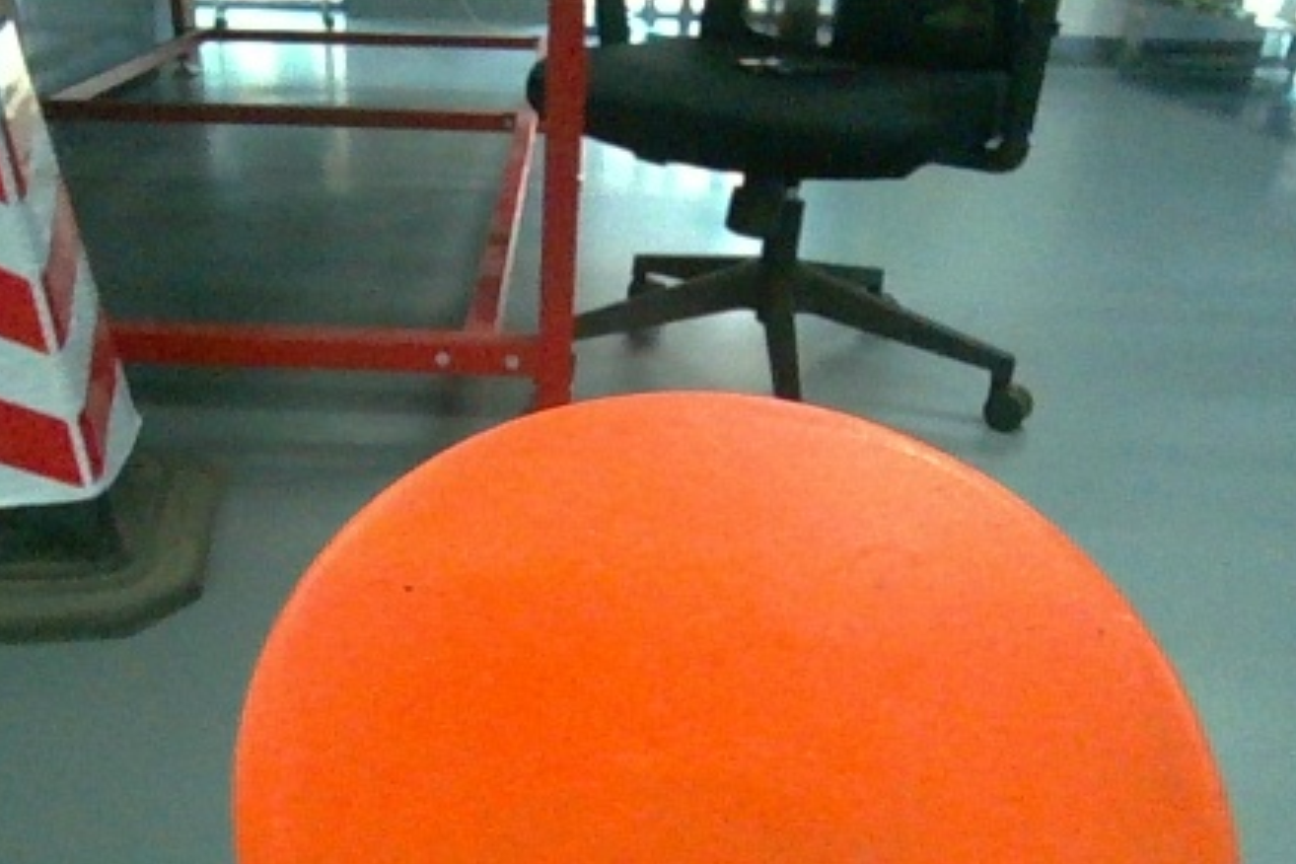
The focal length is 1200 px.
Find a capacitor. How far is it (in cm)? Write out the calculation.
Location: (738, 803)
Edges: (235, 818), (1232, 818)
Apparent size = 1232 - 235 = 997 px
True size ≈ 5.3 cm
Depth = focal length · true size / apparent size = 1200 · 5.3 / 997 = 6.4 cm
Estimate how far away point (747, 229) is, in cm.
150.5
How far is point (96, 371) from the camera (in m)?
1.180
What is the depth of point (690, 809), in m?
0.062
